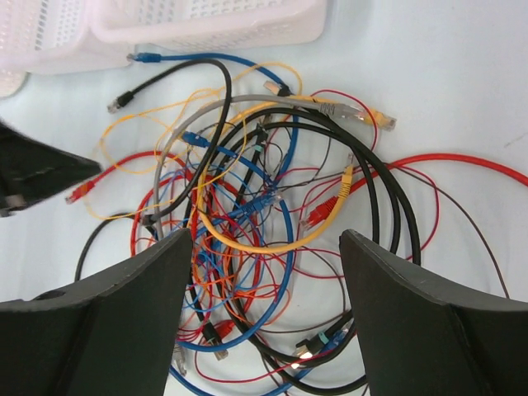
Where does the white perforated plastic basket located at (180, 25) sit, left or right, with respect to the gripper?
left
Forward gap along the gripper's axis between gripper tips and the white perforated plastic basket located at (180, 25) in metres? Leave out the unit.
0.221
